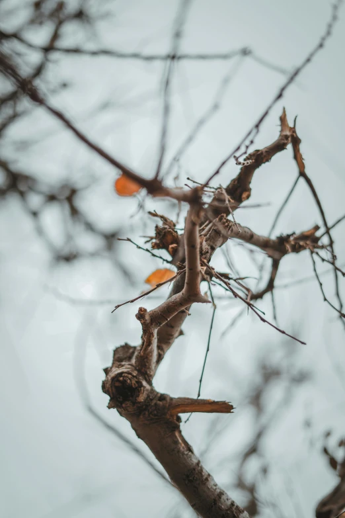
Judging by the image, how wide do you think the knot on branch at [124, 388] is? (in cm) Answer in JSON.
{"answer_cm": 4.7}

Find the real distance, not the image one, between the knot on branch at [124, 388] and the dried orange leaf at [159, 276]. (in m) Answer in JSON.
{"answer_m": 0.176}

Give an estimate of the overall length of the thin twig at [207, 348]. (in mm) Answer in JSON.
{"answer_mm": 173}

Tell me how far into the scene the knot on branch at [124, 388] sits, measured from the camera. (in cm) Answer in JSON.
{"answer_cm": 45.7}

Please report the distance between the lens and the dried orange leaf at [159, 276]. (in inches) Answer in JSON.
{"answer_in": 22.6}

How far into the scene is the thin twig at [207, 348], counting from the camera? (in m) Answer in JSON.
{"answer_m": 0.466}

